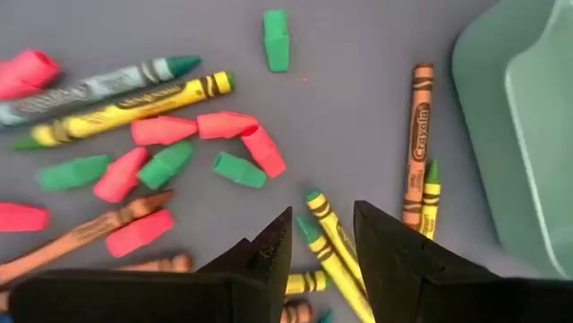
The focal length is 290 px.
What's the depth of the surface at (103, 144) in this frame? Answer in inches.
~4.8 in

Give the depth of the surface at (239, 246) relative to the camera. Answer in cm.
~7.0 cm

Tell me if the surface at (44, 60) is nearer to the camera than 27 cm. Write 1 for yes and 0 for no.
1

